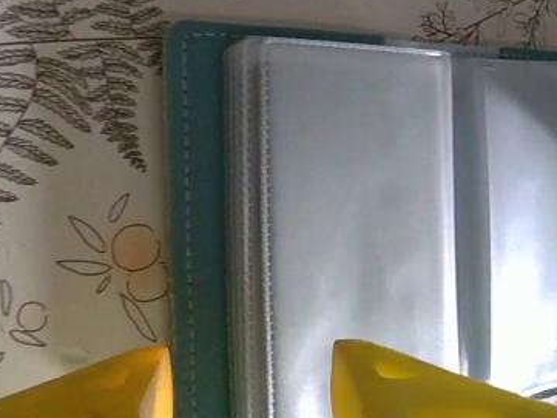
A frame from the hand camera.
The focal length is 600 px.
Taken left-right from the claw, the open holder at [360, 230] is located 25 mm right.
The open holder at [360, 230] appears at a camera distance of 138 mm.
